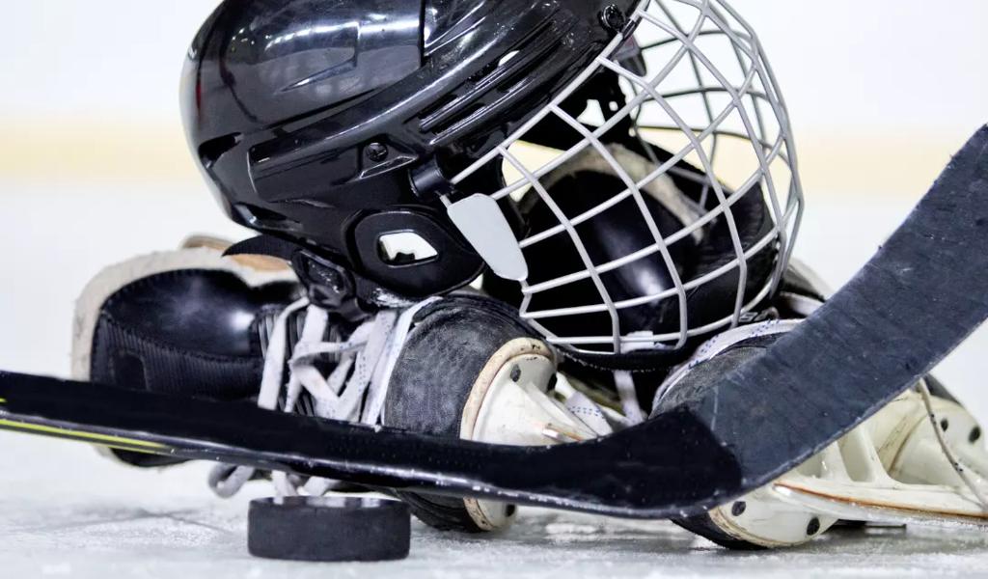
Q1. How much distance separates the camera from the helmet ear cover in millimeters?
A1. 1096 mm

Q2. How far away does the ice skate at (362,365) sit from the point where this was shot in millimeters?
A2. 1114 mm

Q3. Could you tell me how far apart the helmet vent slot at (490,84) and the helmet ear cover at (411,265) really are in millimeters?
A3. 121 mm

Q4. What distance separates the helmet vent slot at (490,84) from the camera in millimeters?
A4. 1026 mm

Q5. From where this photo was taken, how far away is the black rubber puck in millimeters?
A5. 947 mm

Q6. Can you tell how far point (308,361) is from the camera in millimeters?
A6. 1150 mm

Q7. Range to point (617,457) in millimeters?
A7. 954 mm

